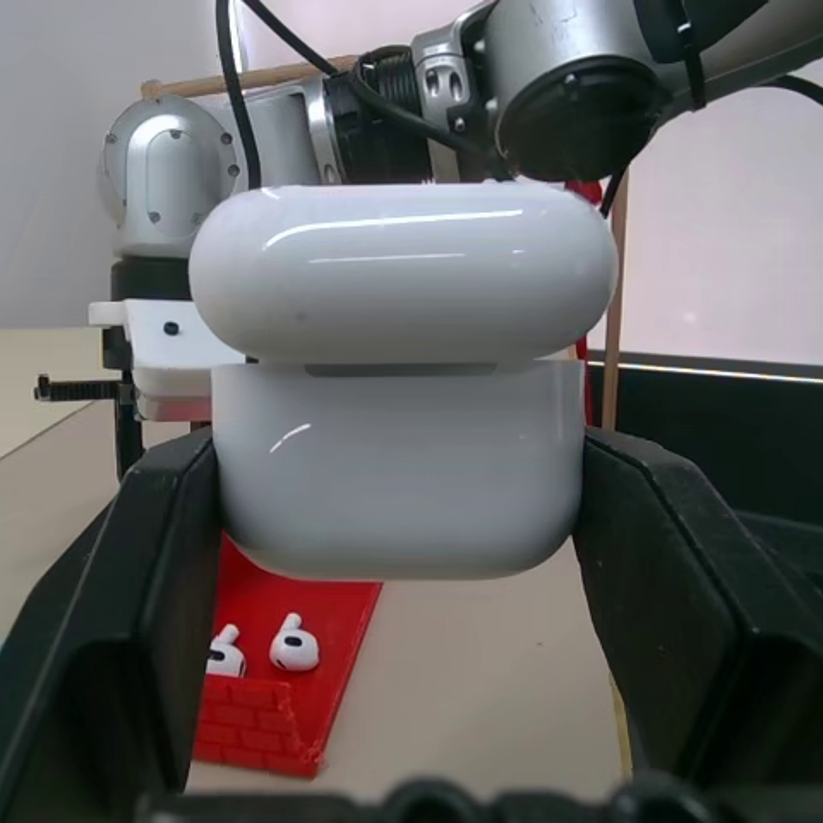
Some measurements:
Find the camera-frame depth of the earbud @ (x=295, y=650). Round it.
23 cm or so.
